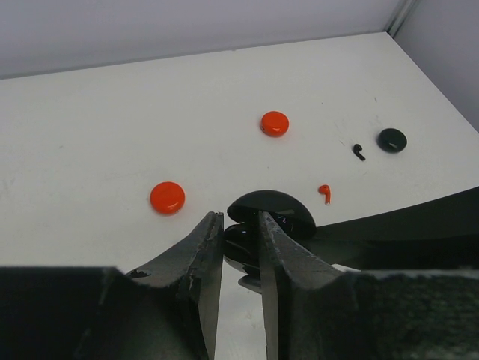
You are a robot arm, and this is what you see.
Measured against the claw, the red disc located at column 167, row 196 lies left.
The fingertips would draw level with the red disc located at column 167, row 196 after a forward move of 17 centimetres.
